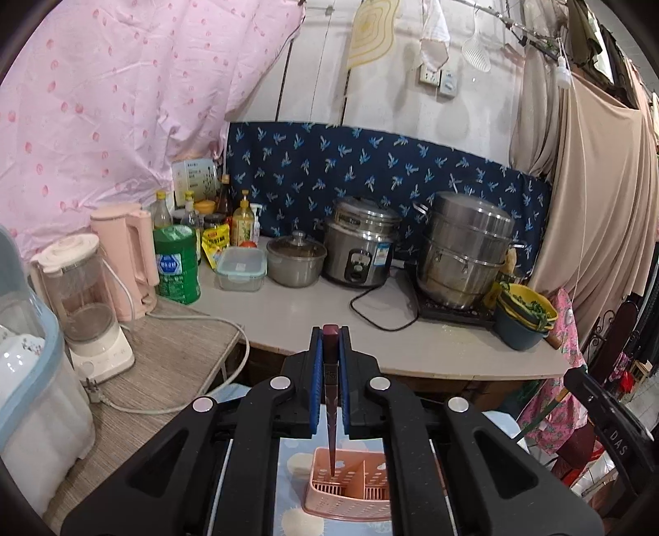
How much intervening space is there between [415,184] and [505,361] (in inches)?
27.72

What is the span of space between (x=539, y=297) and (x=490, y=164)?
1.835 ft

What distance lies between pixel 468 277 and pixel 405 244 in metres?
0.420

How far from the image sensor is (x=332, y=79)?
869 millimetres

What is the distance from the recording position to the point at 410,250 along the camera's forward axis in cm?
104.2

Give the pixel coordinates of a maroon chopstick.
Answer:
(330, 412)

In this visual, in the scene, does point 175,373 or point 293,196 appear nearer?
point 175,373

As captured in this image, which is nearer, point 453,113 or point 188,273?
point 188,273

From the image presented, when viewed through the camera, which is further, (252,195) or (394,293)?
(252,195)

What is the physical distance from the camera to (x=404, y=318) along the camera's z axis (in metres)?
0.705

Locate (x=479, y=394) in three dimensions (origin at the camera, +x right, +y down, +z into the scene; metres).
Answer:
(0.519, 0.444, 0.690)

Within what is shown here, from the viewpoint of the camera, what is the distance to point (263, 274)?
684 mm

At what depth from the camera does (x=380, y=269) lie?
0.792 m

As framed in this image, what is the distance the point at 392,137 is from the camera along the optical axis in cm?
84.5

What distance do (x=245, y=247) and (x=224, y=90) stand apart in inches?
23.17

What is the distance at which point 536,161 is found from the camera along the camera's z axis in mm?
776

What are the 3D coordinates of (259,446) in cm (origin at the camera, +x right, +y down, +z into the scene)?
(-1.6, 4.1, 4.6)

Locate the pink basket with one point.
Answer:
[350,491]

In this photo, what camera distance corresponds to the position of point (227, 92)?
2.290 ft
